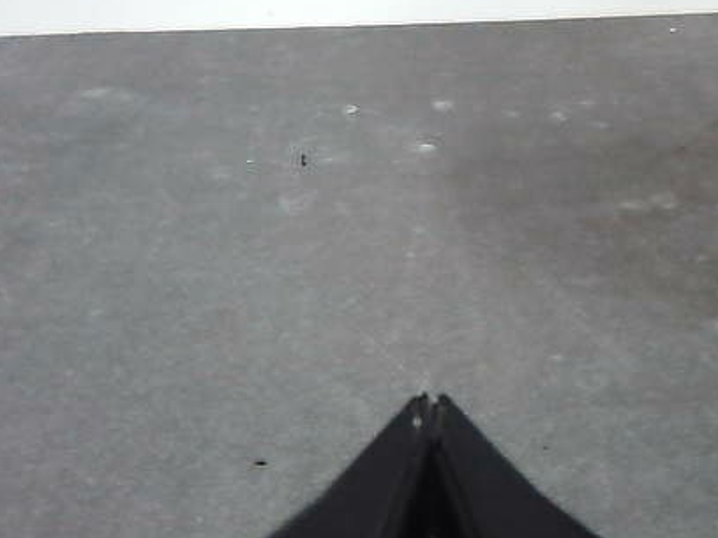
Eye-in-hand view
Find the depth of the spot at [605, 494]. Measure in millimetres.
263 mm.
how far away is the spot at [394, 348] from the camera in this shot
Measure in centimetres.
33.3 cm.
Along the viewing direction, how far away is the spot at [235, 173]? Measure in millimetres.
479 mm.
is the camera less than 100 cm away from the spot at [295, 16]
Yes.
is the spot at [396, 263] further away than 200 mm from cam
Yes.
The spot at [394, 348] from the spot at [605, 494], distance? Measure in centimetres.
10.6 cm.
